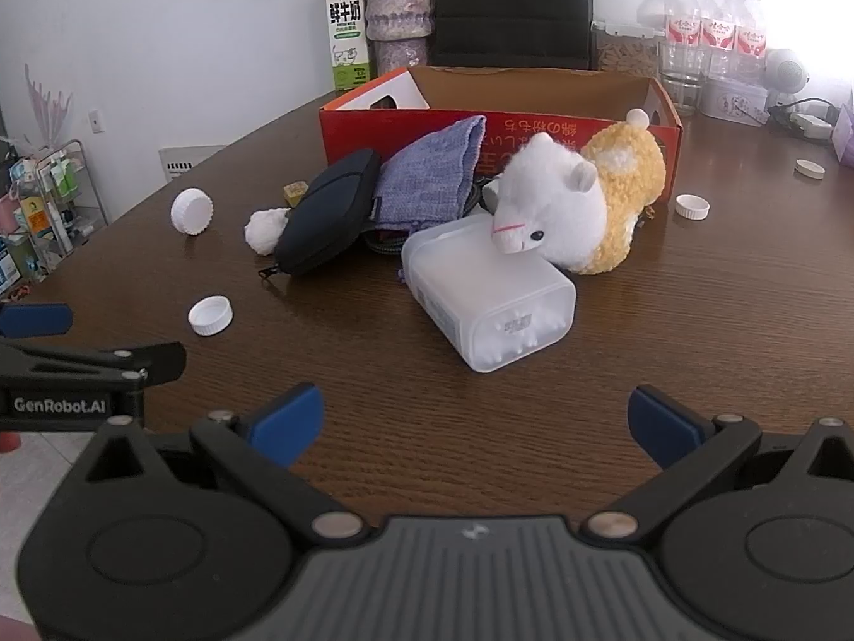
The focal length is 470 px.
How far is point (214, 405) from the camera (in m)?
0.228
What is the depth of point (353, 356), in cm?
25.9
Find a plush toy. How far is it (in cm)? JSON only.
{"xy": [564, 204], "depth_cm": 23.6}
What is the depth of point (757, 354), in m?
0.242
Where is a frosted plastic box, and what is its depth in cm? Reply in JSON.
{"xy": [498, 306], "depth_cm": 22.9}
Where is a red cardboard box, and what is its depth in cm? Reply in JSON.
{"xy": [596, 104], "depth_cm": 55.8}
